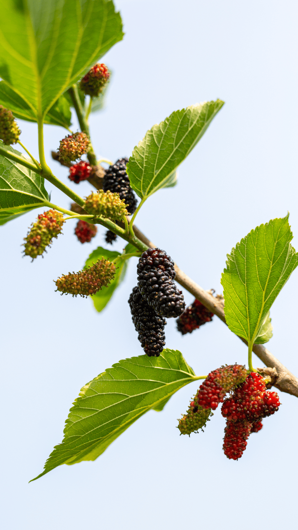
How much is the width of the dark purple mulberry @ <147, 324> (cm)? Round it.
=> 1 centimeter wide.
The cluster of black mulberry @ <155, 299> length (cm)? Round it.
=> I'd guess 4 centimeters.
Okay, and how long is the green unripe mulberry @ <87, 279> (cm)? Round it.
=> My estimate is 2 centimeters.
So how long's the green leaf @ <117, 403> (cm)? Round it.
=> Probably 7 centimeters.
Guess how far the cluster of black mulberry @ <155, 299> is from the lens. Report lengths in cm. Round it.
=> Looks like 17 centimeters.
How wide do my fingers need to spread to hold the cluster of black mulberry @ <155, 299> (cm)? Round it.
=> Just about 2 centimeters.
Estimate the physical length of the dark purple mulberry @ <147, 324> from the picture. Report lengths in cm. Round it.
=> 3 centimeters, roughly.
